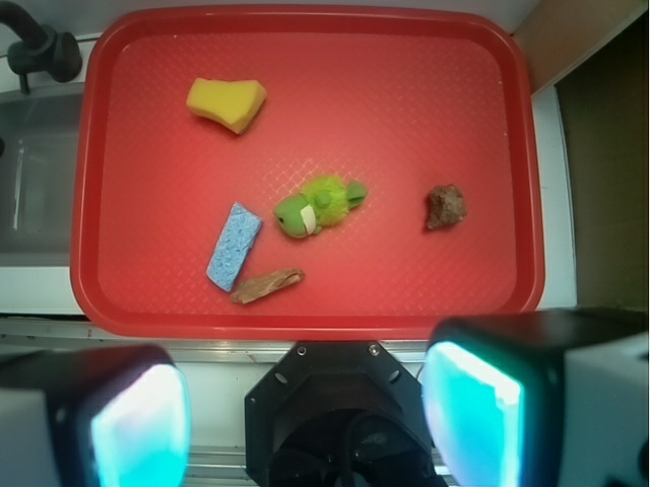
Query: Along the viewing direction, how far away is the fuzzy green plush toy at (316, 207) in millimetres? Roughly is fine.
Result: 257mm.
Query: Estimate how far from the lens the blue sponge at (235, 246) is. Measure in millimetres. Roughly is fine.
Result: It's roughly 267mm from the lens.
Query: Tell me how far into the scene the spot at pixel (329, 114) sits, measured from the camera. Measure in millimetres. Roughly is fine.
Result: Depth: 293mm.
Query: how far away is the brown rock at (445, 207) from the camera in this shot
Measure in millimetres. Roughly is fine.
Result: That's 271mm.
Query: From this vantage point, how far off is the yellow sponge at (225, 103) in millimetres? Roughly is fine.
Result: About 267mm from the camera.
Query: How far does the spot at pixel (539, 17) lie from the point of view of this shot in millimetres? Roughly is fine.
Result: Its depth is about 267mm.
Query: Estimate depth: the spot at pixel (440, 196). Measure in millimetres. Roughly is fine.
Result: The camera is 273mm from the spot at pixel (440, 196).
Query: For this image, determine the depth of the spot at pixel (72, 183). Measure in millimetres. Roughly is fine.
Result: It's roughly 304mm from the lens.
